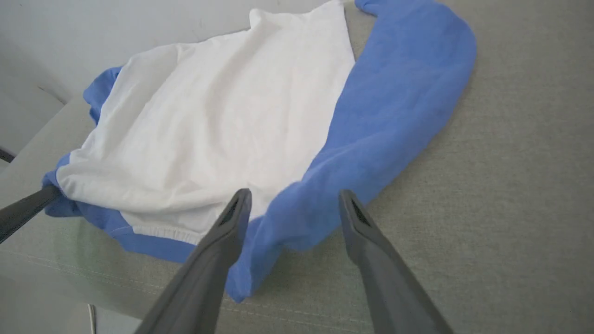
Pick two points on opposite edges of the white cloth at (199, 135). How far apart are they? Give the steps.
Actual size ≈ 27.3 cm
Endpoints: (62, 189), (345, 79)
Apparent size = √((345 - 62)² + (189 - 79)²) = 304 px
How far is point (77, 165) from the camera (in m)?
0.21
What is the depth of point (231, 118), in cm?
22.7
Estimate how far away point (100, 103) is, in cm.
28.7
